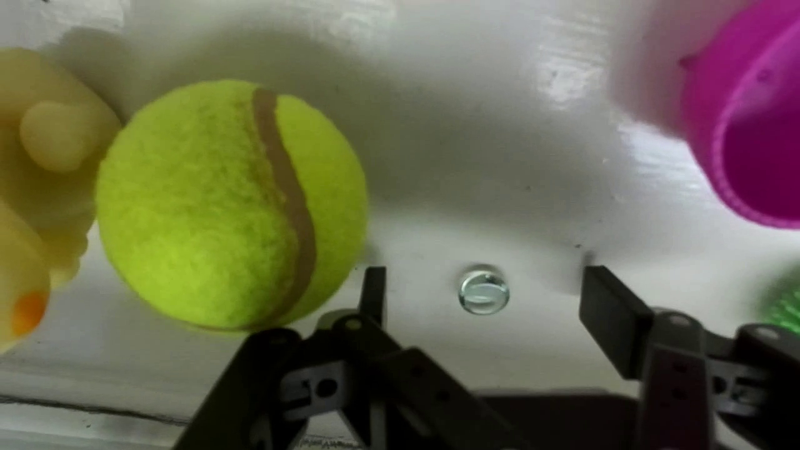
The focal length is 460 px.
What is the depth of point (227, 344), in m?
0.20
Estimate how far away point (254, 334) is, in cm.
11.4
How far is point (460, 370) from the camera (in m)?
0.20
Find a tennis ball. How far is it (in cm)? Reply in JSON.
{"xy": [231, 207], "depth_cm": 9.2}
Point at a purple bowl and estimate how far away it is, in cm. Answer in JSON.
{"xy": [709, 105], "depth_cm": 10.5}
